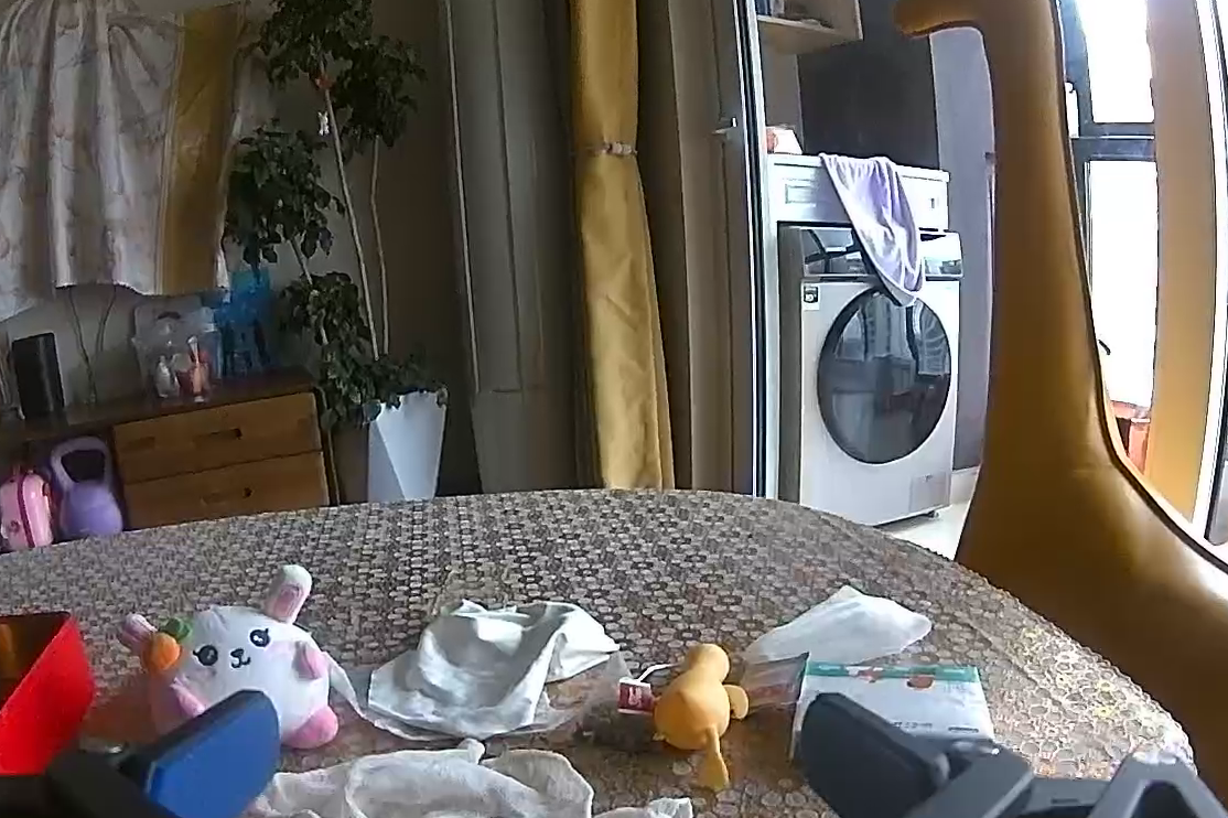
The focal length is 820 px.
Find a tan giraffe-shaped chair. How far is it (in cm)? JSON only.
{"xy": [1047, 418], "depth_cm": 80.1}
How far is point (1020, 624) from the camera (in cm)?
53.7
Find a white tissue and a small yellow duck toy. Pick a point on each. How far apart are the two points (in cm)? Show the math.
White tissue: at (837, 623), depth ≈ 51.3 cm
Small yellow duck toy: at (699, 699), depth ≈ 43.6 cm
Gap across the image ≈ 11.1 cm
Depth gap = 51.3 - 43.6 = 7.7 cm
Total distance = √(gap across the image² + depth gap²) = √(11.1² + 7.7²) = 13.5 cm
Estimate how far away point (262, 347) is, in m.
2.07
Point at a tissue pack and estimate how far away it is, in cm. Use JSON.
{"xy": [894, 695], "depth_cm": 43.2}
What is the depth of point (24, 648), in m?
0.52
